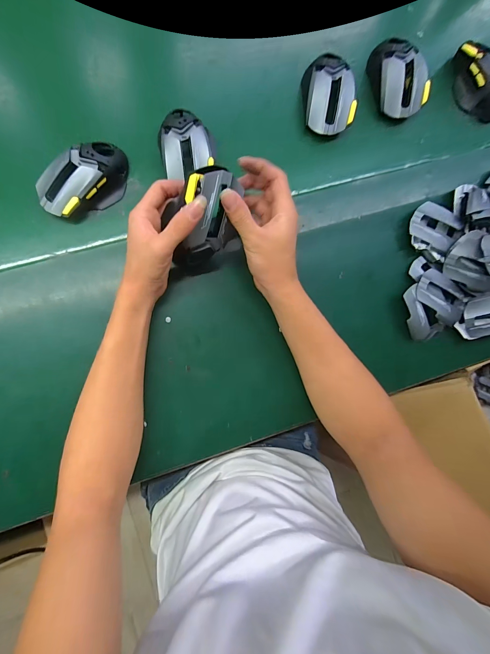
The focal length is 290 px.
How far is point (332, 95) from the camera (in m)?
0.380
